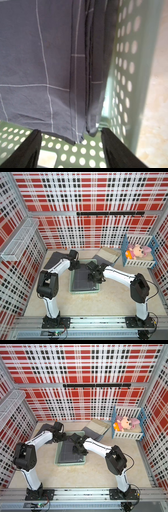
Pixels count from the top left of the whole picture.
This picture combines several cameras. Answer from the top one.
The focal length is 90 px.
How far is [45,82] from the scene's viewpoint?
12.2 cm

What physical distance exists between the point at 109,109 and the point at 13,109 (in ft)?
0.55

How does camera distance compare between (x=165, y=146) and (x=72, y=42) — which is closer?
(x=72, y=42)

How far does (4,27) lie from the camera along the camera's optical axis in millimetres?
101

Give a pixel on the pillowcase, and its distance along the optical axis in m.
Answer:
(21, 58), 0.113 m

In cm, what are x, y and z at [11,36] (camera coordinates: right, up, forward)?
(-9.0, 5.5, 10.4)

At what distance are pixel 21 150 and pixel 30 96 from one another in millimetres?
87

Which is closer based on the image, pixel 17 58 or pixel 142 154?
pixel 17 58

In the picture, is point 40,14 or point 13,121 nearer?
point 40,14

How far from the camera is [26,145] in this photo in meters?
0.07

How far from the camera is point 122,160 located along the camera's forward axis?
0.07 metres

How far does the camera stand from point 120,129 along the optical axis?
124 millimetres

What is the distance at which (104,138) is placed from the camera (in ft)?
0.31

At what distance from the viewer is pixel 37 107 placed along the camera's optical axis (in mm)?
142

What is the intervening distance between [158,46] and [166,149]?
0.16m

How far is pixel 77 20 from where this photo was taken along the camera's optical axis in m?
0.10

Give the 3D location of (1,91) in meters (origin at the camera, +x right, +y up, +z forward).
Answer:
(-0.139, -0.011, 0.139)

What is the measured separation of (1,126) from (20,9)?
0.685 feet
